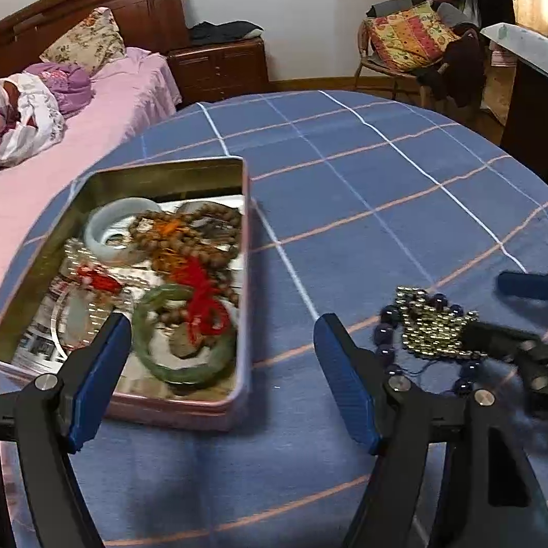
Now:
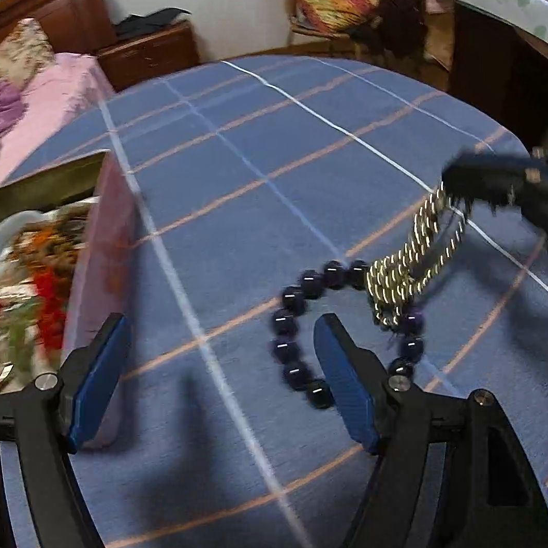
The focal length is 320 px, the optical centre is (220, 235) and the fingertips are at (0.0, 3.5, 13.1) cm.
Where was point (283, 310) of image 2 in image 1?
[385, 323]
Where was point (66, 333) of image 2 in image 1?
[228, 322]
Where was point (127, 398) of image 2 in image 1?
[257, 386]
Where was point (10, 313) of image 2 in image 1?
[128, 295]
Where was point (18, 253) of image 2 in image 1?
[136, 238]
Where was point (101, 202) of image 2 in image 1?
[246, 205]
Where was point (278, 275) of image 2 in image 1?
[386, 294]
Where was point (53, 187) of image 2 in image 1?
[164, 180]
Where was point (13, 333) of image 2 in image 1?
[137, 315]
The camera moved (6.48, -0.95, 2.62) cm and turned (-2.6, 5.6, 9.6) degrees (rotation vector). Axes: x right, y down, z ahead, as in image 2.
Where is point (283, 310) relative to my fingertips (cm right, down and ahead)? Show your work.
Match in image 1: (385, 323)
Lens distortion: too large to triangulate
Estimated depth ≈ 15.9 cm
Right of the camera ≈ 3.2 cm
Down from the camera ≈ 3.9 cm
Offset = (right, down, depth) - fingertips = (3.2, 3.9, 15.9) - (0.0, 3.5, 13.1) = (3.2, 0.4, 2.8) cm
If I closed now, would that point be between the fingertips? no
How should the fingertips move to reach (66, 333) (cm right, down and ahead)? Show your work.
Match in image 1: (228, 322)
Lens distortion: too large to triangulate
Estimated depth ≈ 12.1 cm
Right of the camera ≈ -6.6 cm
Down from the camera ≈ 4.2 cm
Offset = (right, down, depth) - fingertips = (-6.6, 4.2, 12.1) - (0.0, 3.5, 13.1) = (-6.6, 0.7, -1.0) cm
If I closed now, would that point be between the fingertips? no
